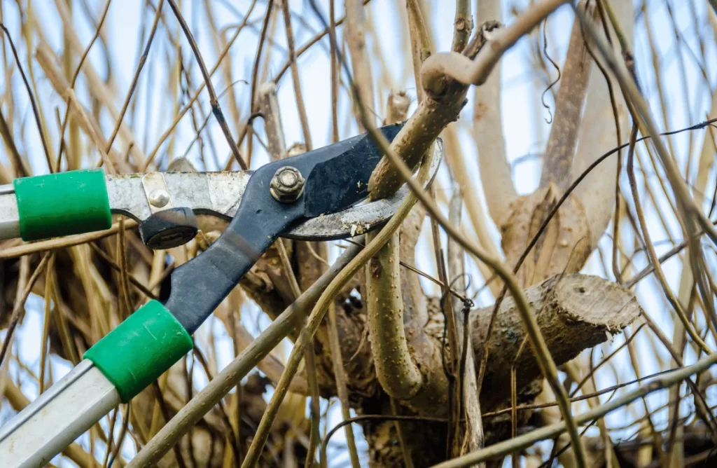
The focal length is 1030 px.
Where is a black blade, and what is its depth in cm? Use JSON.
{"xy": [272, 218], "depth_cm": 61.6}
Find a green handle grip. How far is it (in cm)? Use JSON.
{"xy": [140, 349], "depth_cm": 55.1}
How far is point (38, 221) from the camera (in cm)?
56.7
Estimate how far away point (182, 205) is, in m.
0.610
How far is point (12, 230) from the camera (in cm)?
56.8
